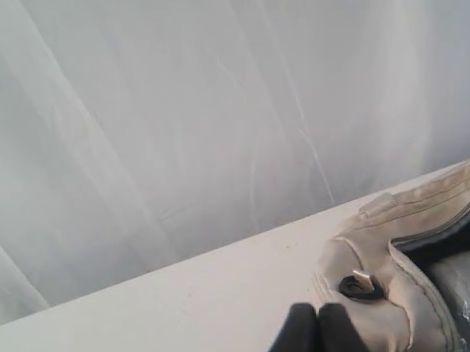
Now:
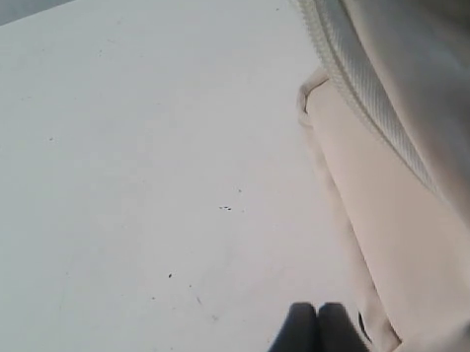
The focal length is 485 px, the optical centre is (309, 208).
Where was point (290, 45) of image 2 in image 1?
hidden
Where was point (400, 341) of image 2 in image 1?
out of view
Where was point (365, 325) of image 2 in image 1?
out of view
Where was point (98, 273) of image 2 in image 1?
out of view
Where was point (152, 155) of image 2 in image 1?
out of view
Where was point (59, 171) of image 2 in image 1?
out of view
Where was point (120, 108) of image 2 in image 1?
out of view
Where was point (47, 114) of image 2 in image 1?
out of view
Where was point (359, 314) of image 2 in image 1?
out of view
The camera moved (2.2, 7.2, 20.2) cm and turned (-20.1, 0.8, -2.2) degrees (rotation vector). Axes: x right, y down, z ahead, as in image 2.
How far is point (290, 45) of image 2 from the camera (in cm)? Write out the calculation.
In image 1: hidden, so can't triangulate
Depth: about 43.9 cm
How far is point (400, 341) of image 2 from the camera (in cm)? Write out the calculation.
In image 1: out of view, so can't triangulate
Depth: about 22.7 cm
